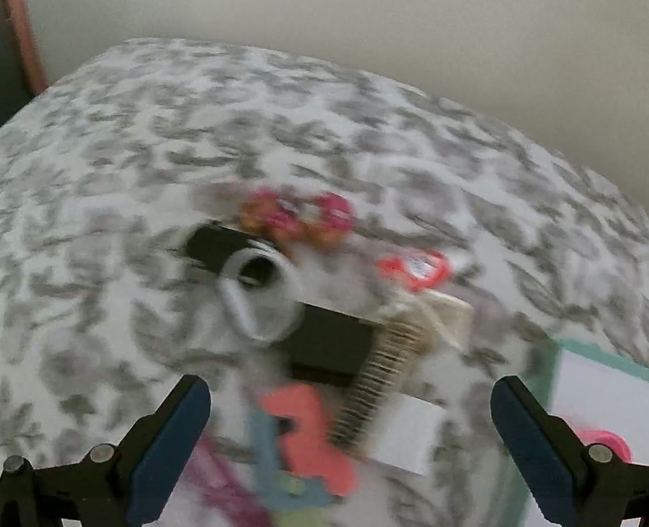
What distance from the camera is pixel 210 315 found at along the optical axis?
23.9cm

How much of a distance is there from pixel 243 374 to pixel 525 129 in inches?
17.66

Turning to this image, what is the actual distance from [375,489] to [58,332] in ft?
0.857

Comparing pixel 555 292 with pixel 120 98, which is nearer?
pixel 555 292

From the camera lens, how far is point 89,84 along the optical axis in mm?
461

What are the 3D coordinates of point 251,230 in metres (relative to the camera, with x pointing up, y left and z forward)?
(0.024, 0.053, 0.257)

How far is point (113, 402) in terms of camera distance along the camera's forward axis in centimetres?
19.9

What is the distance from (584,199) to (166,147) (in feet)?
1.530

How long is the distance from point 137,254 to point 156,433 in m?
0.225

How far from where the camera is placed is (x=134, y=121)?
37.8 centimetres

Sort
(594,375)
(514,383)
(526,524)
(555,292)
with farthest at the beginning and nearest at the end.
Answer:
(555,292) → (594,375) → (526,524) → (514,383)

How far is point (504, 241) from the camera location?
0.279 meters

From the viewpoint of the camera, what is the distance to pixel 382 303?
247mm

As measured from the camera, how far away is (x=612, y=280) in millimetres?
246

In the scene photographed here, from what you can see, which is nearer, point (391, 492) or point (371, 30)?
point (391, 492)

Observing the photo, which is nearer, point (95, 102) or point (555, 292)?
point (555, 292)

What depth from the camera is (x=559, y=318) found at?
23.9cm

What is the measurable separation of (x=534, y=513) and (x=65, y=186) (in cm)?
51.9

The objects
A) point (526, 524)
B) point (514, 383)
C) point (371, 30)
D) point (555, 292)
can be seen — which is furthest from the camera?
point (371, 30)

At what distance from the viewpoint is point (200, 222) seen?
28.6 centimetres

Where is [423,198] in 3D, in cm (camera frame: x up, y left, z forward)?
(5.6, -8.3, 29.0)

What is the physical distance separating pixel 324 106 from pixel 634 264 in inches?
15.38

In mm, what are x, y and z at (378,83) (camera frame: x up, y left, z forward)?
(235, -66, 417)
